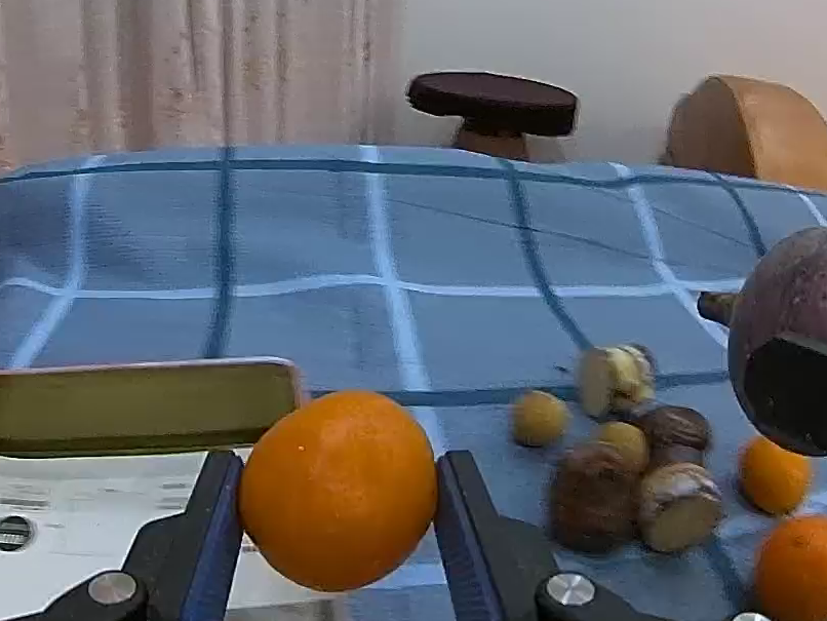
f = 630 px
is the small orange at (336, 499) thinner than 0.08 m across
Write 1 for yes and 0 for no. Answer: 1
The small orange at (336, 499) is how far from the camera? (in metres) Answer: About 0.100 m.
